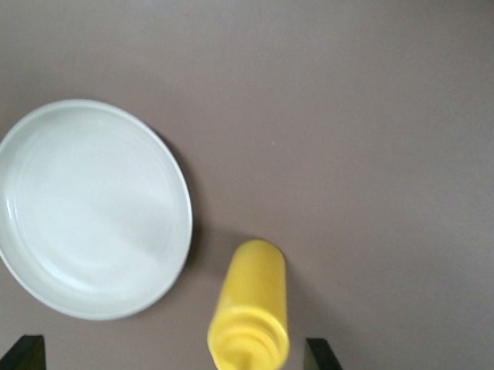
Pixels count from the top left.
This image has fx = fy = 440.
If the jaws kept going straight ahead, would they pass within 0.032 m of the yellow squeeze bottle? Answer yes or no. No.
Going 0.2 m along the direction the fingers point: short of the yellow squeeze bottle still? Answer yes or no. No.
